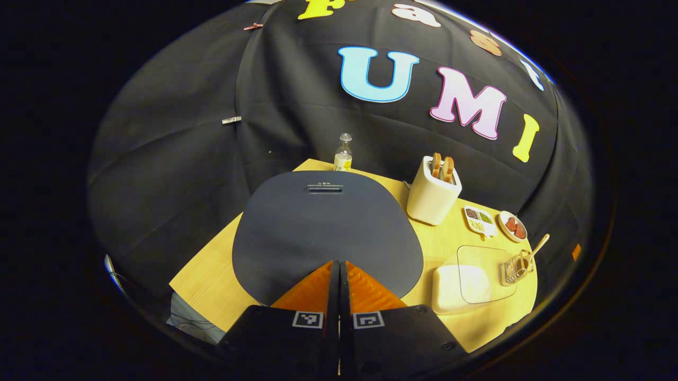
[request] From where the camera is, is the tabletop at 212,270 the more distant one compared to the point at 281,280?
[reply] Yep
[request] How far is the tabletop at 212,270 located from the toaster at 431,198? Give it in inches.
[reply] 23.5 inches
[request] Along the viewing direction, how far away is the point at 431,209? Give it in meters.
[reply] 0.440 meters
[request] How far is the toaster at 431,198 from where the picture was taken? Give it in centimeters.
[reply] 42.2 centimeters
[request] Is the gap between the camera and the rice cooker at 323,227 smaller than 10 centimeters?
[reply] Nope
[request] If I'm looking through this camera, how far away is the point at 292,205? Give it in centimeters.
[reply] 21.3 centimeters
